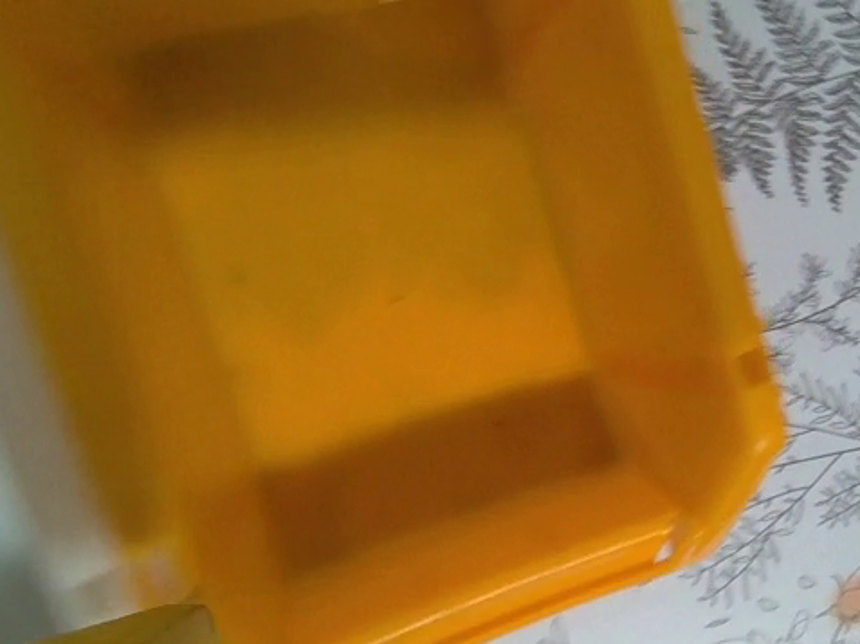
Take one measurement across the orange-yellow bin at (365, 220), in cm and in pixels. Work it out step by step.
Physical span ~ 11.9 cm
Edges: (45, 351), (713, 170)
Span in the image = sqrt((713 - 45)**2 + (351 - 170)**2) = 692 px
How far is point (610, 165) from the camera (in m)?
0.160
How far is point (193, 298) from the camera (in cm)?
17.9
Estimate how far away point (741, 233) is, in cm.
22.1
